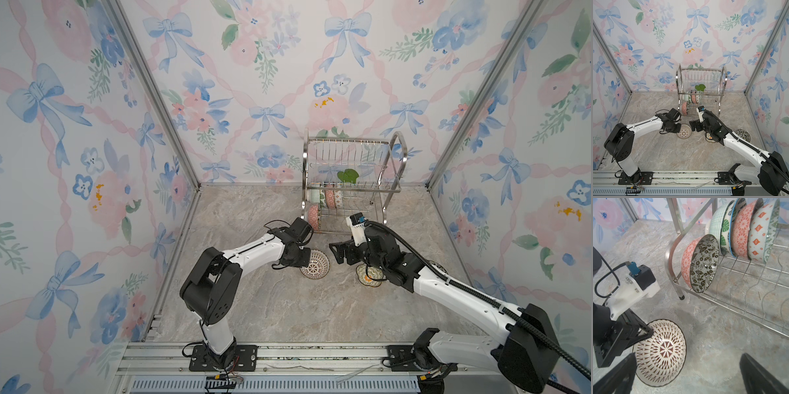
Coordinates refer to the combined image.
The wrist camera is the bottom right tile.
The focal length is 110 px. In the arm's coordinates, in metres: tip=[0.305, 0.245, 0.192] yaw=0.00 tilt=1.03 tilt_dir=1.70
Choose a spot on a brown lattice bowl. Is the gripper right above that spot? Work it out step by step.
Brown lattice bowl: at (660, 352)
Where the gripper would land: (704, 363)
Error right in the picture ≈ -0.096 m
Error up in the picture ≈ 0.022 m
Picture right, in the arm's axes = (cos(yaw), sin(yaw)) = (cos(0.00), sin(0.00)) = (1.000, 0.000)
Picture up, in the arm's axes = (-sin(yaw), cos(yaw)) = (0.000, 1.000)
Move = error right × picture right + error up × picture up = -0.096 × (1.000, 0.000) + 0.022 × (0.000, 1.000) = (-0.096, 0.022) m
Goal = tip + move = (0.305, 0.245) + (-0.096, 0.022) = (0.209, 0.267) m
Distance to move = √((-0.096)² + 0.022²) = 0.098 m
Lined up (within 0.02 m)? 0.098 ≥ 0.02, so no
